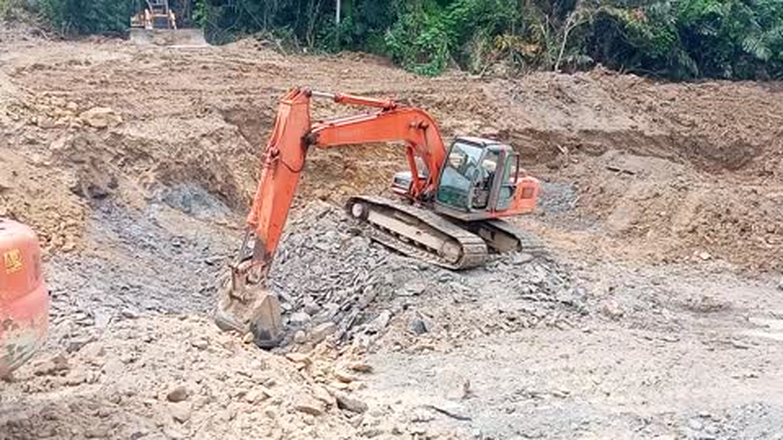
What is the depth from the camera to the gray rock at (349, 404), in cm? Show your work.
Edges: (335, 398), (368, 408)
Actual span parallel to the image plane ≈ 26.6 cm
Apparent span = sqrt((368 - 335)^2 + (408 - 398)^2) = 34 px
Focal length ≈ 1070 px
Distance = focal length * actual span / apparent span = 1070 * 26.6 / 34 = 837.1 cm
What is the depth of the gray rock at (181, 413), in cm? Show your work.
Edges: (168, 411), (191, 411)
Actual span parallel to the image plane ≈ 15.9 cm
Apparent span = 191 - 168 = 23 px
Distance = focal length * actual span / apparent span = 1070 * 15.9 / 23 = 739.7 cm
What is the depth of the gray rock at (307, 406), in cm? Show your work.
Edges: (294, 401), (325, 410)
Actual span parallel to the image plane ≈ 23.6 cm
Apparent span = sqrt((325 - 294)^2 + (410 - 401)^2) = 32 px
Distance = focal length * actual span / apparent span = 1070 * 23.6 / 32 = 789.1 cm
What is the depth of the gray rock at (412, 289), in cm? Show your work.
Edges: (395, 290), (425, 290)
Actual span parallel to the image plane ≈ 31.2 cm
Apparent span = 425 - 395 = 30 px
Distance = focal length * actual span / apparent span = 1070 * 31.2 / 30 = 1112.8 cm
